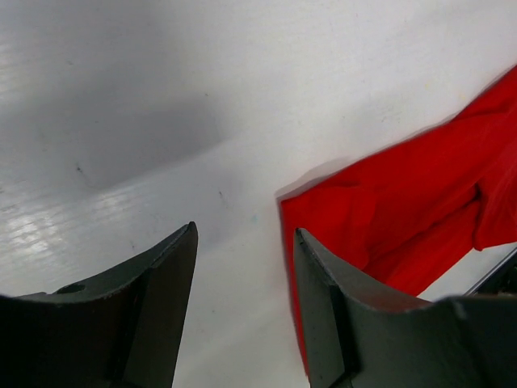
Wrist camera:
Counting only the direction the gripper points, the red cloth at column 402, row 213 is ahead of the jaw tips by 11.5 cm.
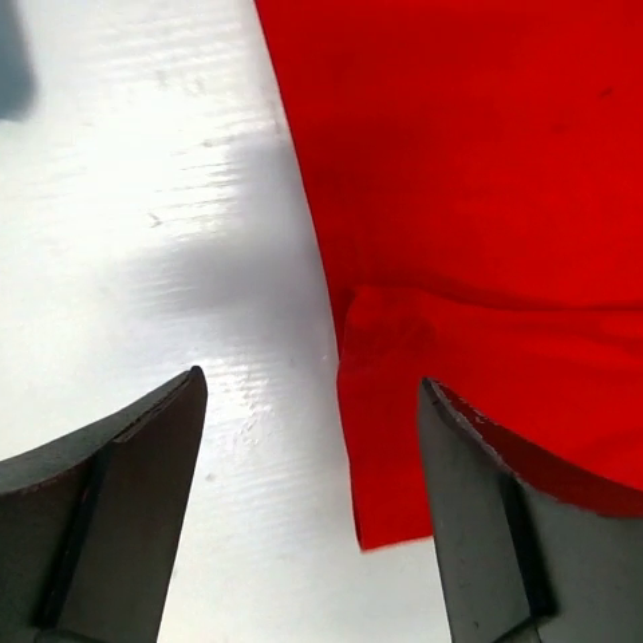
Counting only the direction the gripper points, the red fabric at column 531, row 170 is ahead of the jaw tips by 10.8 cm.
